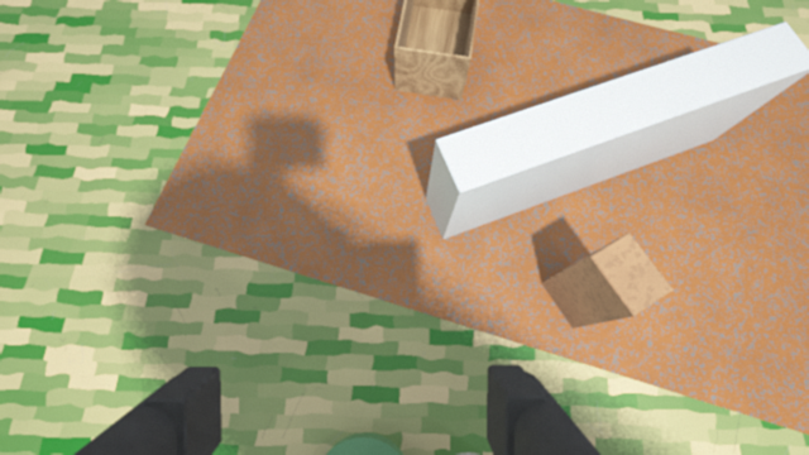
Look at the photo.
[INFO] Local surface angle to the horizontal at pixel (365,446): 0 degrees
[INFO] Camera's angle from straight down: 17 degrees
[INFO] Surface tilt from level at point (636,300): 0 degrees
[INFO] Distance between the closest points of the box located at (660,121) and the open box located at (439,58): 69 mm
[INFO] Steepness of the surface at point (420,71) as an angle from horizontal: 90 degrees
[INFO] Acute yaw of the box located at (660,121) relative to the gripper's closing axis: 21 degrees
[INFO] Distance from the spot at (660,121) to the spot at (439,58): 147 mm
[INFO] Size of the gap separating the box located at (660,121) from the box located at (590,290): 49 mm
